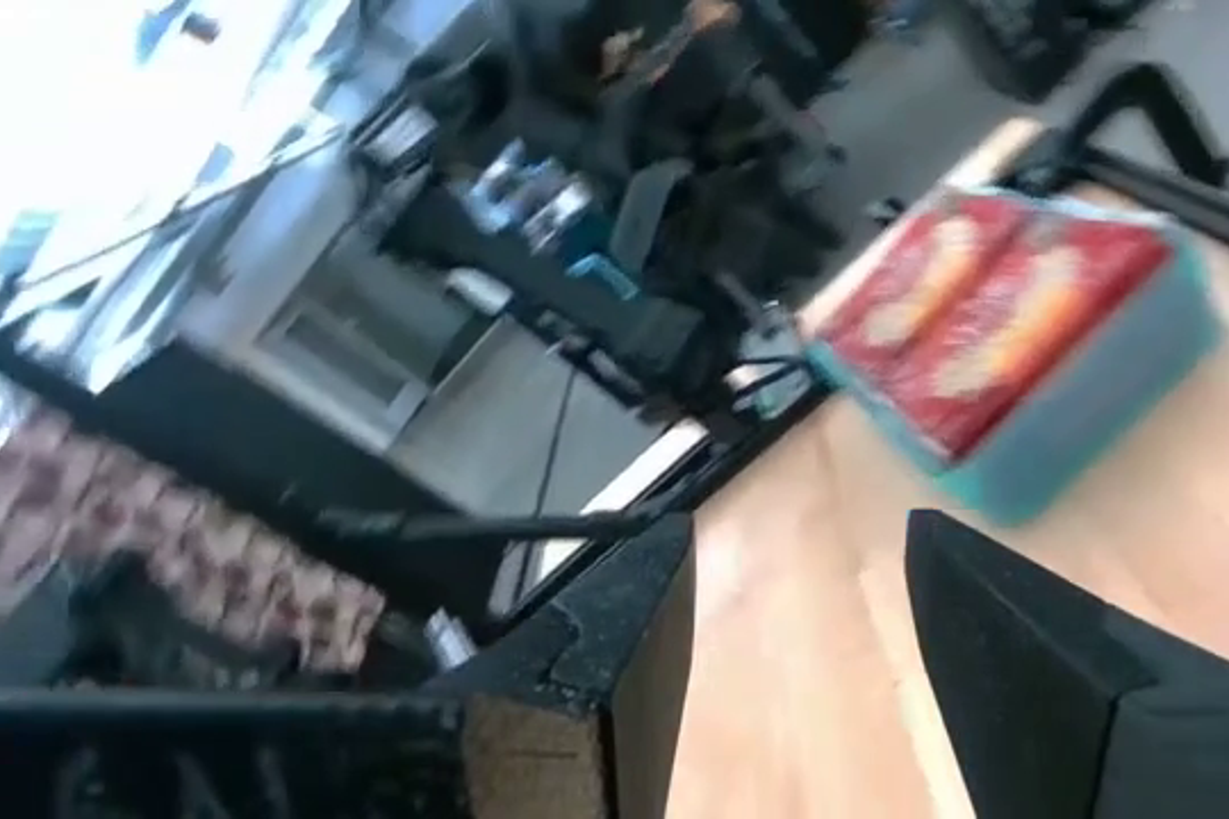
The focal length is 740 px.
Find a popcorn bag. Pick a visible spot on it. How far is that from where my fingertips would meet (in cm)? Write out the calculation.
Where the fingertips would meet: at (797, 539), depth: about 10.9 cm
Popcorn bag: at (1045, 360), depth: about 38.7 cm
Forward = object depth - fingertip depth = 38.7 - 10.9 = 27.8 cm
Right of the fingertips: about 15.8 cm
Down from the fingertips: about -4.7 cm
Straight-line distance = sqrt(forward^2 + right^2 + down^2) = sqrt(27.8^2 + 15.8^2 + (-4.7)^2) = 32.3 cm
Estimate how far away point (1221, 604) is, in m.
0.317
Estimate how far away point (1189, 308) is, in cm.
38.0
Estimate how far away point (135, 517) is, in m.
2.254
